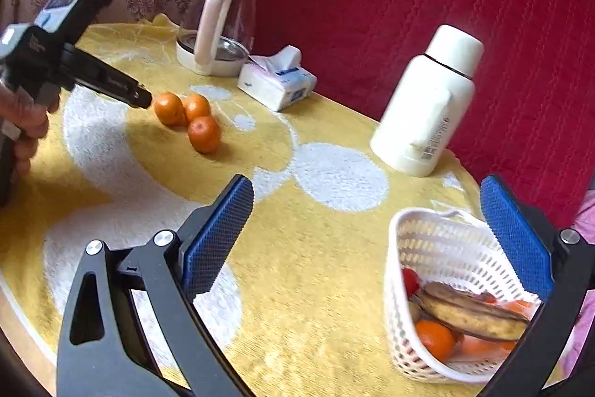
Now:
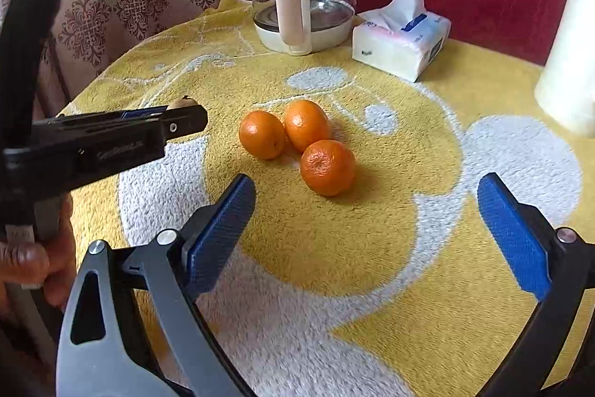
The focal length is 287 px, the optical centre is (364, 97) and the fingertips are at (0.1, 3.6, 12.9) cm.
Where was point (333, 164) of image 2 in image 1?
[208, 129]
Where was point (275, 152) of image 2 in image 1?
[174, 119]
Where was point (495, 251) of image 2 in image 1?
[299, 208]
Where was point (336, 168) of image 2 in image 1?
[209, 133]
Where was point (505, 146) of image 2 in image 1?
[328, 159]
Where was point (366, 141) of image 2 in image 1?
[231, 131]
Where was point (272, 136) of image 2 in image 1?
[174, 109]
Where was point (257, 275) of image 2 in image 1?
[149, 180]
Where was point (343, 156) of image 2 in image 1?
[215, 126]
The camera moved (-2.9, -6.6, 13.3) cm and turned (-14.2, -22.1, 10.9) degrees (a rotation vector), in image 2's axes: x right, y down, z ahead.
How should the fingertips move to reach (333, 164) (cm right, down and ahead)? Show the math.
Same point in image 1: (208, 129)
Lens distortion: too large to triangulate
Depth ≈ 18.8 cm
Right of the camera = (x - centre x) × depth / focal length = (333 - 364) × 18.8 / 287 = -2.0 cm
Down from the camera = (y - centre y) × depth / focal length = (164 - 97) × 18.8 / 287 = 4.4 cm
Offset = (right, down, depth) - fingertips = (-2.0, 4.4, 18.8) - (0.1, 3.6, 12.9) = (-2.1, 0.8, 5.9) cm
Between the fingers? no
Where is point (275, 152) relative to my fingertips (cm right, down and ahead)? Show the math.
Same point in image 1: (174, 119)
Lens distortion: too large to triangulate
Depth ≈ 21.7 cm
Right of the camera ≈ -7.0 cm
Down from the camera ≈ 4.3 cm
Offset = (right, down, depth) - fingertips = (-7.0, 4.3, 21.7) - (0.1, 3.6, 12.9) = (-7.1, 0.7, 8.8) cm
Between the fingers? no
